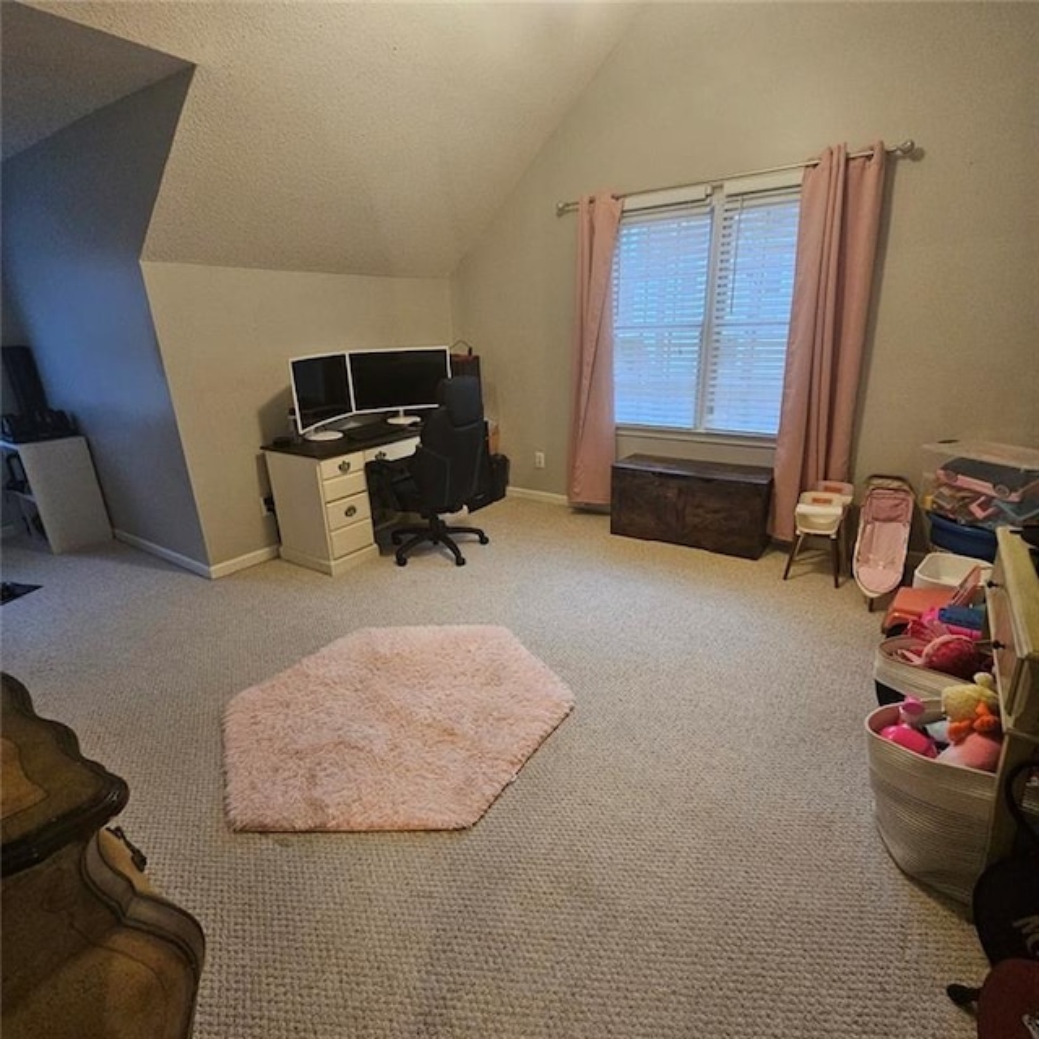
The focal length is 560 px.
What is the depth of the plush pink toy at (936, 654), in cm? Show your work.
Opposite edges: (898, 650), (977, 671)
True size ≈ 22.1 cm
Size in the image = √((977 − 898)² + (671 − 650)²) = 82 px
Depth = focal length × true size ÷ size in the image = 560 × 22.1 ÷ 82 = 150.9 cm
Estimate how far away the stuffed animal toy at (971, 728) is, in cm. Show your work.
Opposite edges: (983, 672), (980, 771)
True size ≈ 22.7 cm
Size in the image = √((983 − 980)² + (771 − 672)²) = 99 px
Depth = focal length × true size ÷ size in the image = 560 × 22.7 ÷ 99 = 128.4 cm
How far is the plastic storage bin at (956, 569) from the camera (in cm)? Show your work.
Opposite edges: (914, 569), (991, 570)
True size ≈ 31.7 cm
Size in the image = √((991 − 914)² + (570 − 569)²) = 77 px
Depth = focal length × true size ÷ size in the image = 560 × 31.7 ÷ 77 = 230.5 cm
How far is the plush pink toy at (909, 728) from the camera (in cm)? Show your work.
Opposite edges: (885, 726), (937, 755)
True size ≈ 14.9 cm
Size in the image = √((937 − 885)² + (755 − 726)²) = 60 px
Depth = focal length × true size ÷ size in the image = 560 × 14.9 ÷ 60 = 139.1 cm
